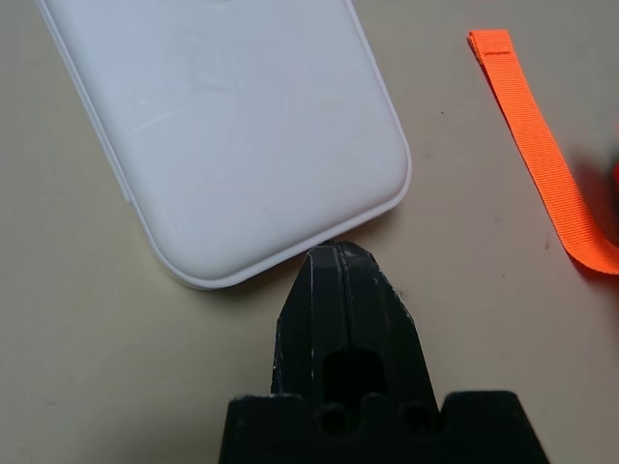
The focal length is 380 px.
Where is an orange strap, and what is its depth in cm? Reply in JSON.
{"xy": [583, 239], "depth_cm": 17.3}
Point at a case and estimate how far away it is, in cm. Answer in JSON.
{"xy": [244, 118], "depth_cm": 11.6}
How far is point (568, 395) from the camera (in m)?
0.14
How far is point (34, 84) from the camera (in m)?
0.13
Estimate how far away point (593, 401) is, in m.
0.15
